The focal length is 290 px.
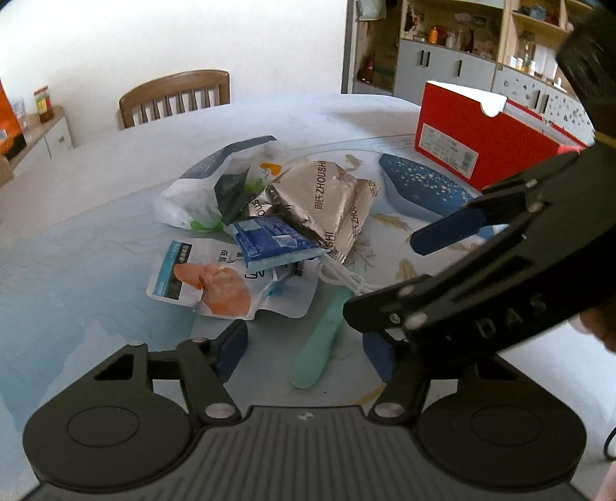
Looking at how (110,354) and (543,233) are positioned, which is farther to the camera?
(110,354)

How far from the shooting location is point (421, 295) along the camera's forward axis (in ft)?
0.320

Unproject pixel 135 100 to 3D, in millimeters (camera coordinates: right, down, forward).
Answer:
(-615, -567, 789)

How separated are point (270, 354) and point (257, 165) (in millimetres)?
167

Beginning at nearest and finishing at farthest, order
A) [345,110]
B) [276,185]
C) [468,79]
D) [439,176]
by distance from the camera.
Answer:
[276,185], [439,176], [345,110], [468,79]

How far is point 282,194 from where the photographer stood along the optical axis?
223 millimetres

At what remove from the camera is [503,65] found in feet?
4.364

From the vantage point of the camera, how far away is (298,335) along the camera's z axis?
0.553ft

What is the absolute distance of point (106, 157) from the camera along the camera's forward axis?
1.213 ft

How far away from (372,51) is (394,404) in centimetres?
332.7

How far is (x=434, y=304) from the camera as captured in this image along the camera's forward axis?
0.083 m

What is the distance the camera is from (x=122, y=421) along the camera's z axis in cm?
4.8

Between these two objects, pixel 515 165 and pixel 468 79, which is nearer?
pixel 515 165

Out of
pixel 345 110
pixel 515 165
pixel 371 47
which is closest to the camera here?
pixel 515 165

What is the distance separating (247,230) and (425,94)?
32.7 cm

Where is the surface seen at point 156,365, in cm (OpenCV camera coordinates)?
(-5.1, 3.7, 8.5)

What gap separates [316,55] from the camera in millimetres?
1125

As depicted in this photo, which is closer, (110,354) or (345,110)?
(110,354)

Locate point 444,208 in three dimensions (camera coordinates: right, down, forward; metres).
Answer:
(0.148, -0.054, 0.282)

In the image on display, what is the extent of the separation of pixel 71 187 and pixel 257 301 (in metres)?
0.361

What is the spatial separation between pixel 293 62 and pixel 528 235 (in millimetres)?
1370

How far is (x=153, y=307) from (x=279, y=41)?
4.215ft

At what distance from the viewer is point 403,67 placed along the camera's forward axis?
212.1cm
